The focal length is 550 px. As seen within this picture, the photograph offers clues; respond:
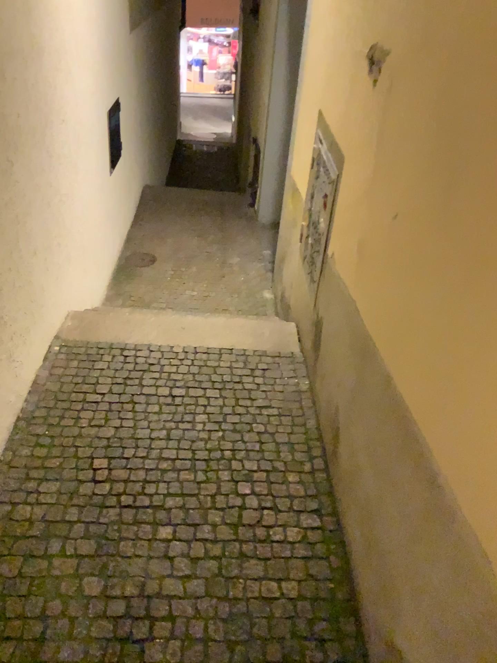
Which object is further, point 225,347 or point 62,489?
point 225,347

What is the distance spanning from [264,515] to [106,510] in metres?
0.60

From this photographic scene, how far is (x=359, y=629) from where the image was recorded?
173 cm

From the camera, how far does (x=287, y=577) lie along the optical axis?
1880 mm

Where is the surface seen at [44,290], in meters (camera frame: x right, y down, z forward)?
(-1.01, -0.17, 2.70)

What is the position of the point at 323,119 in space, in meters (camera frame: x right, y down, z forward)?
(0.39, -1.04, 2.78)

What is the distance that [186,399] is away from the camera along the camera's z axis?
2680 mm

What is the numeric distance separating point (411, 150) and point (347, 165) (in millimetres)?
771

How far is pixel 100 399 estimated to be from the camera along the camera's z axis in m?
2.61

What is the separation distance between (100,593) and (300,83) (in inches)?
129

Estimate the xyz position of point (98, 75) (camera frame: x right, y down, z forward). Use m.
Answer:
(-1.06, -1.76, 3.87)

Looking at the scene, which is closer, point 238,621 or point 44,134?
point 238,621

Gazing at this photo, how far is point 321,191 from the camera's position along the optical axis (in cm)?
281

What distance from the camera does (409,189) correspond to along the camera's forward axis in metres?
1.52

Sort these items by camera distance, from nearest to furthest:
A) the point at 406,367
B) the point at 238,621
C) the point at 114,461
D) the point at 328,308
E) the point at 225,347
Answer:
the point at 406,367, the point at 238,621, the point at 114,461, the point at 328,308, the point at 225,347

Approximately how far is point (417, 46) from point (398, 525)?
4.26 ft

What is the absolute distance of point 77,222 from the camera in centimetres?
340

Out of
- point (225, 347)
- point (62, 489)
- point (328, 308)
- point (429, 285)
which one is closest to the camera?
point (429, 285)

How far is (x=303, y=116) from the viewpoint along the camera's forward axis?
141 inches

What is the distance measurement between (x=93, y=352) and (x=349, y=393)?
1.53 metres

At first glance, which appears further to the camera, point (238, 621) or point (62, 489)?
point (62, 489)

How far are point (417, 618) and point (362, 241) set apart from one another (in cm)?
121

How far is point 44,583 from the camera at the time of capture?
1790 millimetres
